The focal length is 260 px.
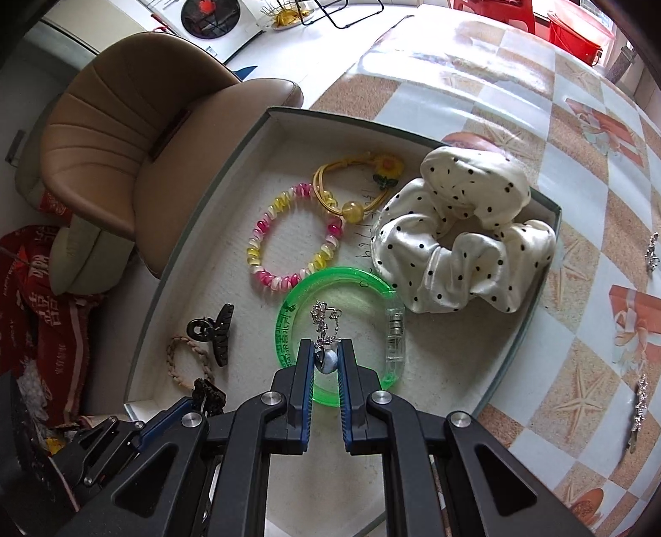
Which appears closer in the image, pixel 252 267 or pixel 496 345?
pixel 496 345

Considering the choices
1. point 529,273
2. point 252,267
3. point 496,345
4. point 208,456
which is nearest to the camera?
point 208,456

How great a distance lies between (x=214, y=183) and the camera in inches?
6.75

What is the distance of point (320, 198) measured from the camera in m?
0.158

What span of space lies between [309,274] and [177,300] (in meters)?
0.115

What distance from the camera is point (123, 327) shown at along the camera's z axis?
107.7cm

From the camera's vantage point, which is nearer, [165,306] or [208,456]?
[208,456]

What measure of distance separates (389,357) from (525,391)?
0.294 ft

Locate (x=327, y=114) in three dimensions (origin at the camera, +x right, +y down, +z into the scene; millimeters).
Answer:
(-1, -103, 152)

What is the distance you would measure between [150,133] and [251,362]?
0.781m

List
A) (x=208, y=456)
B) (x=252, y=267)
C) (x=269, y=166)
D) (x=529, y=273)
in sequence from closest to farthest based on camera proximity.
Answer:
1. (x=208, y=456)
2. (x=529, y=273)
3. (x=252, y=267)
4. (x=269, y=166)

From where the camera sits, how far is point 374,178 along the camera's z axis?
15.5 cm

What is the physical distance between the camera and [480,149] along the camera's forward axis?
150 millimetres

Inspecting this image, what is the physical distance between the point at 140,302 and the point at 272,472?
1.307m

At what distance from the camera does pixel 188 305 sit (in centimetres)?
18.9

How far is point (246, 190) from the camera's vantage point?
0.193m

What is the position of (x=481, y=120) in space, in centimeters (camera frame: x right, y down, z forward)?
(11.7, -11.7, 15.3)

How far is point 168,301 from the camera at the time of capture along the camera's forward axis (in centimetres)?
17.5

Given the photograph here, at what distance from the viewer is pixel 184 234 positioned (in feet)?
0.558

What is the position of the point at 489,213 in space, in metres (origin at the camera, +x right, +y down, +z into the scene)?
(0.074, -0.026, 0.103)

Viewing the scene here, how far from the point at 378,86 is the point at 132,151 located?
0.733m

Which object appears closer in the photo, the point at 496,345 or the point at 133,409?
the point at 496,345
